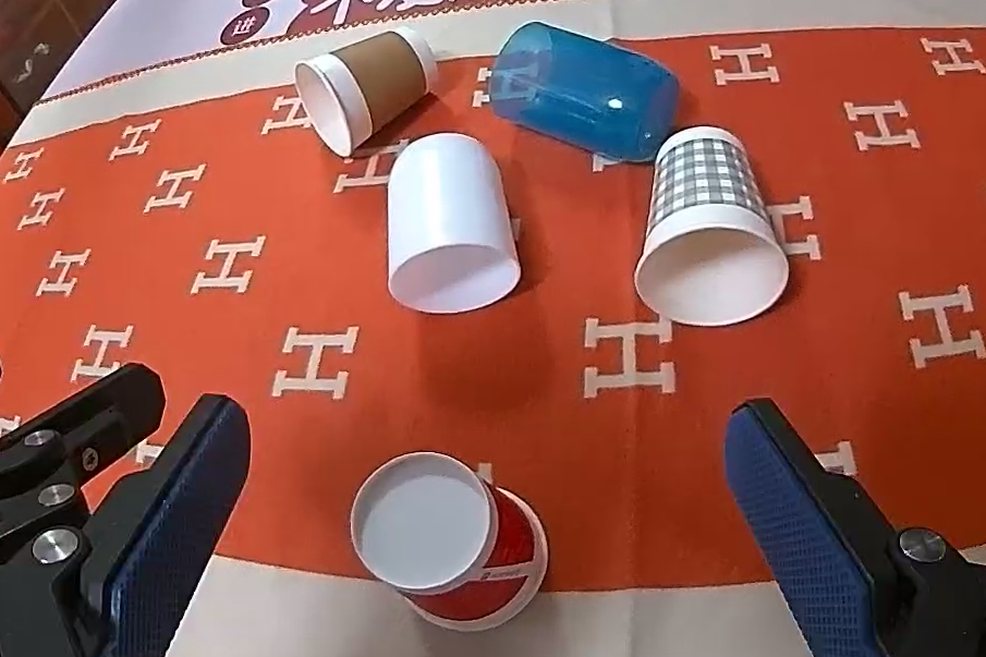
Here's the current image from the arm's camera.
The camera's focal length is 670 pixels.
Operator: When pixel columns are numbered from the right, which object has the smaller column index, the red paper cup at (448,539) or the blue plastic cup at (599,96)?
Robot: the blue plastic cup
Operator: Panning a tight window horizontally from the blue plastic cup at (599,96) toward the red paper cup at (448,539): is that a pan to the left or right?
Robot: left
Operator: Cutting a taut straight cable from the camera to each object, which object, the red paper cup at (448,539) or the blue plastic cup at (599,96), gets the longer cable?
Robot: the blue plastic cup
